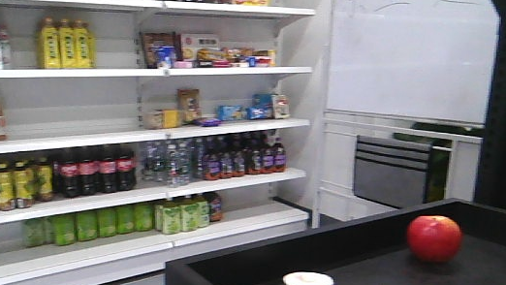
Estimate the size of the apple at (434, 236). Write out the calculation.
Actual size ≈ 8.7 cm
Opposite edges: (434, 215), (434, 262)
Size in the image = 262 − 215 = 47 px
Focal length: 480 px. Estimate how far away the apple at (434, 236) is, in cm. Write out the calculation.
Depth = focal length × actual size ÷ size in the image = 480 × 8.7 ÷ 47 = 88.9 cm
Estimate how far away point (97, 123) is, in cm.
256.8
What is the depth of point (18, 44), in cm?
224.5
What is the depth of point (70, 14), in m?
2.317
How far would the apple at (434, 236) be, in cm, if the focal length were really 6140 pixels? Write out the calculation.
Depth = focal length × actual size ÷ size in the image = 6140 × 8.7 ÷ 47 = 1136.6 cm
